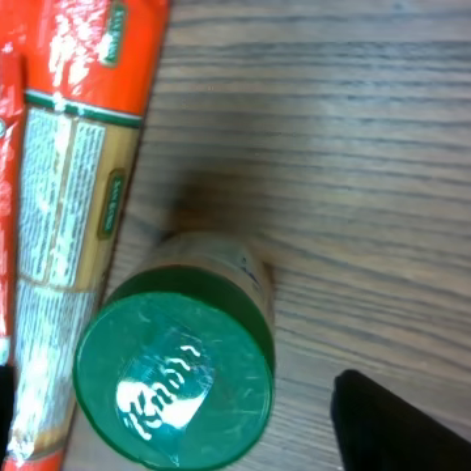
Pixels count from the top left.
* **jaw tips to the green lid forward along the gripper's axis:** 3.0 centimeters
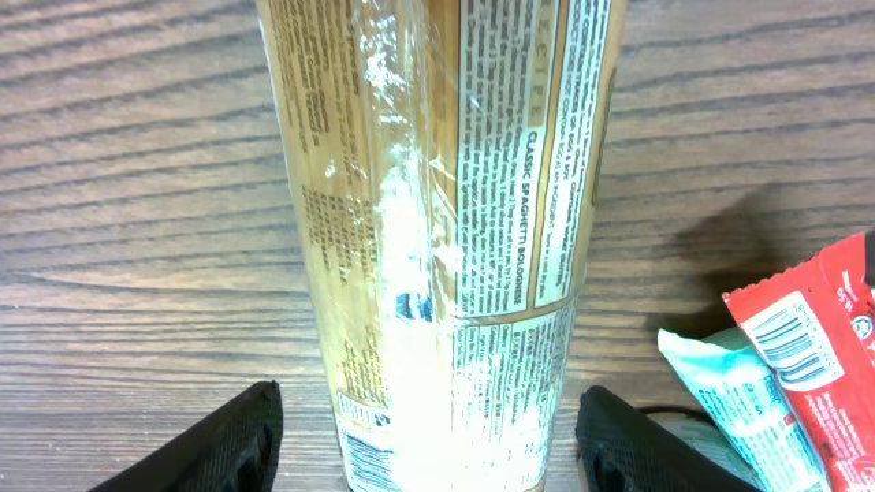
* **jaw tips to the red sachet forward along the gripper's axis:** 2.5 centimeters
